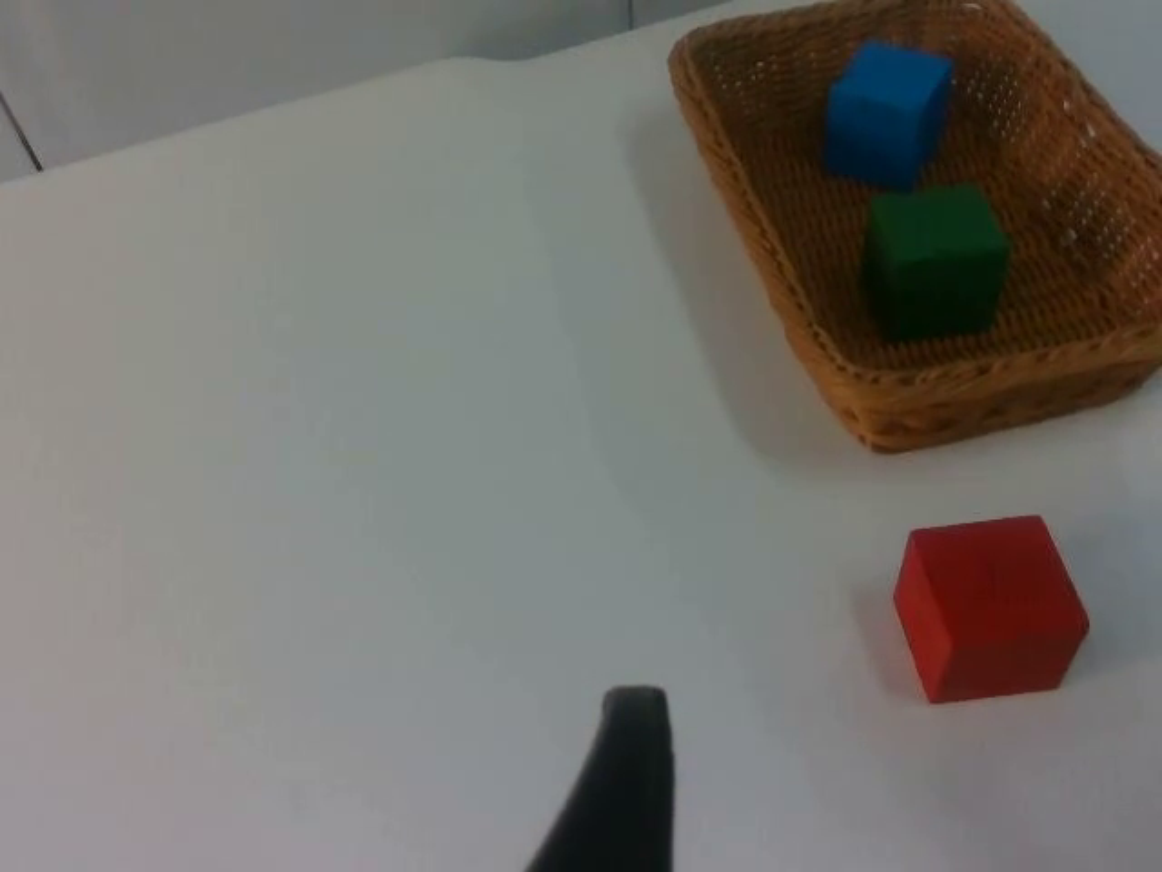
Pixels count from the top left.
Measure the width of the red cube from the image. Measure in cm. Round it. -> 7 cm
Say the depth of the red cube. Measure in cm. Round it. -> 40 cm
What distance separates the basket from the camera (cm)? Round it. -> 49 cm
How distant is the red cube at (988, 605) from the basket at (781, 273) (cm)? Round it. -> 17 cm
